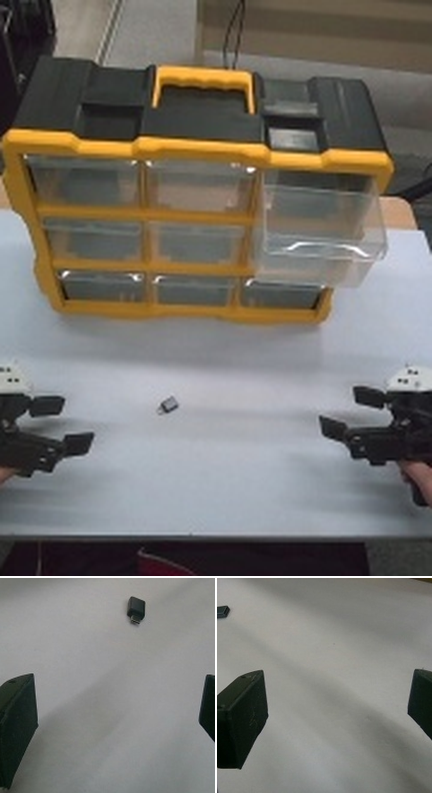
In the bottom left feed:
Q: Of the two, the adapter plug at (136, 610) and the point at (207, 581), which one is farther back?
A: The point at (207, 581) is farther.
Q: Of the two, the point at (89, 666) and the point at (126, 621), which one is farther back?
A: The point at (126, 621) is farther.
Q: Of the two, the point at (32, 778) and the point at (191, 713), which one is farther back?
A: The point at (191, 713) is farther.
Q: Of the two, the point at (92, 750) and the point at (192, 673), which one is farther back?
A: The point at (192, 673) is farther.
Q: If you stretched a string from the point at (191, 713) straight to the adapter plug at (136, 610), how long would it be?
A: I'd say 0.094 m.
